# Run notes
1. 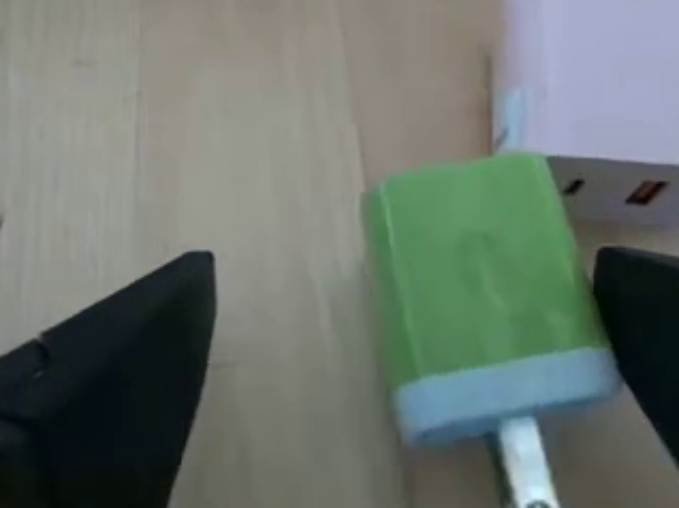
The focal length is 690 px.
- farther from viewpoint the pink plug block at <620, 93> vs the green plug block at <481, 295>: The pink plug block
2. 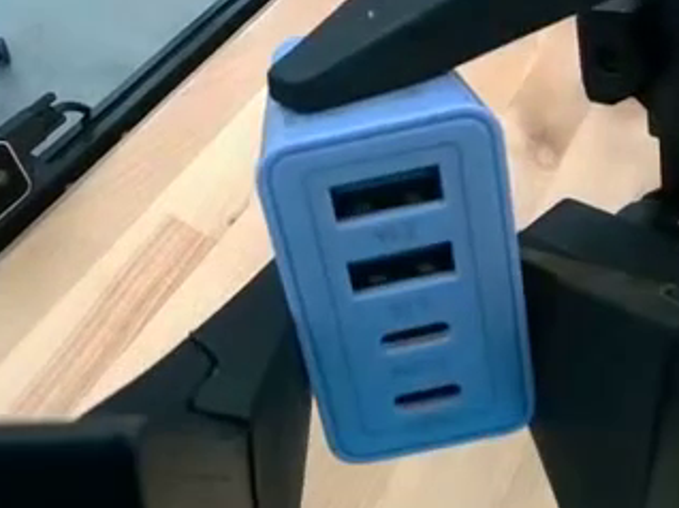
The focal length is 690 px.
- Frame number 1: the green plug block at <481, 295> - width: 1.2 in
